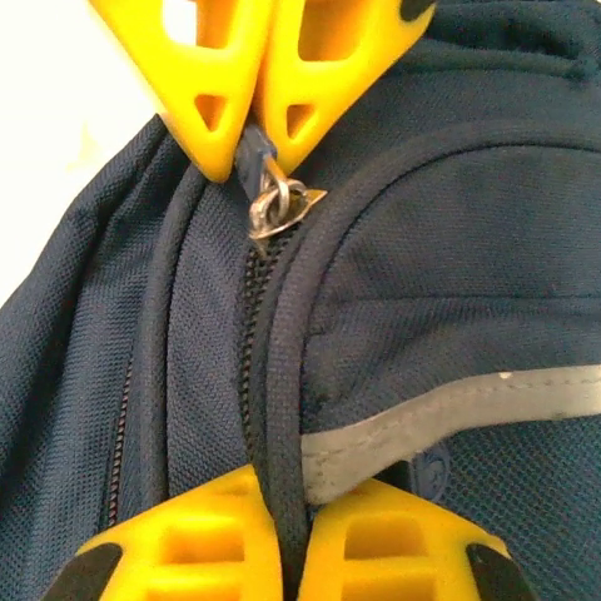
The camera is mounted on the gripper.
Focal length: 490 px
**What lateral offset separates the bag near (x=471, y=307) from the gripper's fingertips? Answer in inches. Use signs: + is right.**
1.4

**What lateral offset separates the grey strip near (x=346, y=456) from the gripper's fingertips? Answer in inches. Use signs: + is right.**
0.4

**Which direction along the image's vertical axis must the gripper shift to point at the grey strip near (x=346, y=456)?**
up

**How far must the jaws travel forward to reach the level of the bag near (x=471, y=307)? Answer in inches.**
0.6

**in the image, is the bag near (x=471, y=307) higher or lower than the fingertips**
higher

